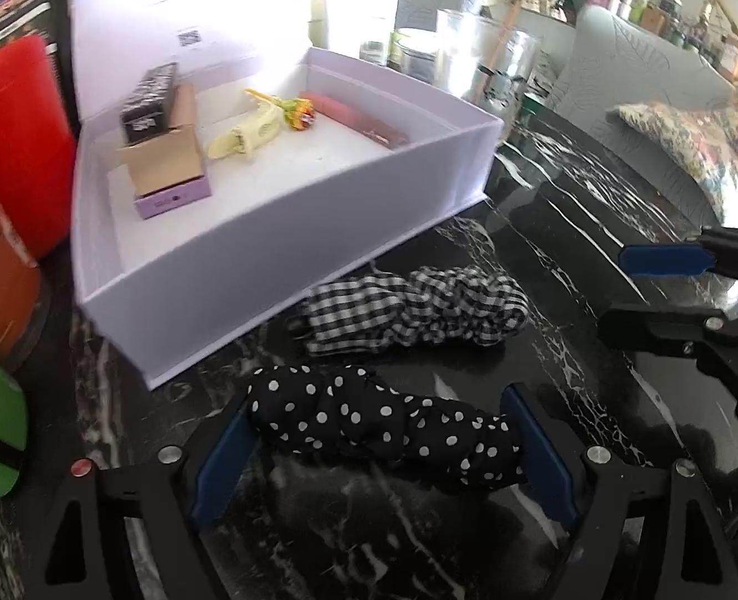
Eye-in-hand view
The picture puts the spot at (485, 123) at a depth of eighteen centimetres.
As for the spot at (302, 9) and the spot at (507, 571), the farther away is the spot at (302, 9).
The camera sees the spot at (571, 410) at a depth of thirteen centimetres.
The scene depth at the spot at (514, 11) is twenty centimetres.
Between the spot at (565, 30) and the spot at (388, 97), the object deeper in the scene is the spot at (565, 30).
